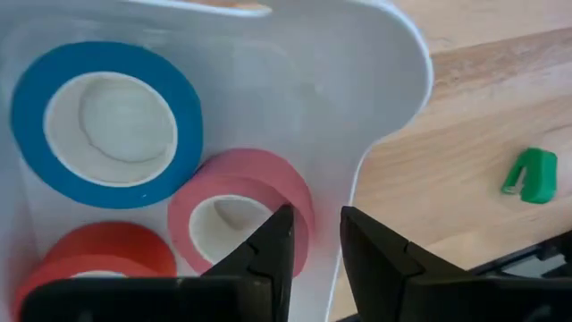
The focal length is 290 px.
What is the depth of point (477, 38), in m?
0.165
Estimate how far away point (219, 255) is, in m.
0.135
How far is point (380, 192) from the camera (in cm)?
18.7
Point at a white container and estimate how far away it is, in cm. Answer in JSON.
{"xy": [308, 72], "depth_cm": 14.4}
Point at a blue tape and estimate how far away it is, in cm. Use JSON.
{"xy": [74, 59], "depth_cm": 9.9}
